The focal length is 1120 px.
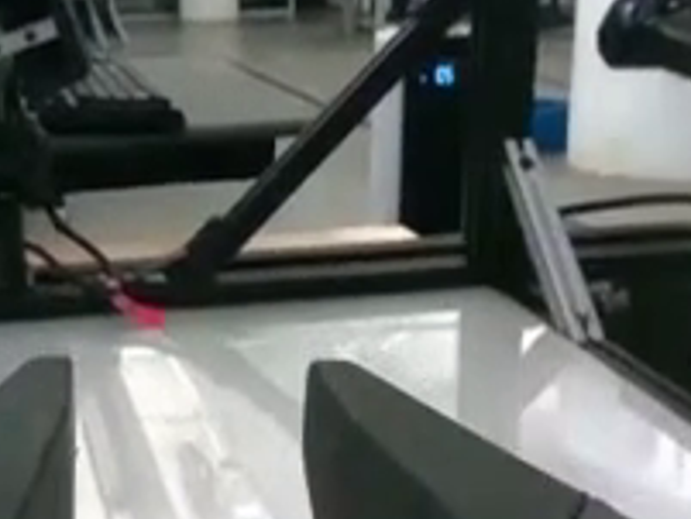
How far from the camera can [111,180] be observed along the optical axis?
732 millimetres

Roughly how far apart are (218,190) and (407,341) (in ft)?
0.789

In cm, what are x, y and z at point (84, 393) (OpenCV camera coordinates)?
(-11.6, 6.0, 48.6)

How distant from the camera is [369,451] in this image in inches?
3.54

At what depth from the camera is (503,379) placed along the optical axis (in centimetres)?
52.4

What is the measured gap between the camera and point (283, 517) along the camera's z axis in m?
0.413

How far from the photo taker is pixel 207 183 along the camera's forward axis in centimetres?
76.0

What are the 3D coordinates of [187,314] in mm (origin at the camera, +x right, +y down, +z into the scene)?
(-82, 28, 568)

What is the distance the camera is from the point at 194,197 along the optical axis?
0.736m

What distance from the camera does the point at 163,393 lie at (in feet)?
1.612

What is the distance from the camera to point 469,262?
2.134 feet

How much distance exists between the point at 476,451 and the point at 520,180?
0.587m

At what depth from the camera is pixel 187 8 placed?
3801mm

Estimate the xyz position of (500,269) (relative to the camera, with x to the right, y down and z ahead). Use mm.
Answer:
(80, 5, 648)
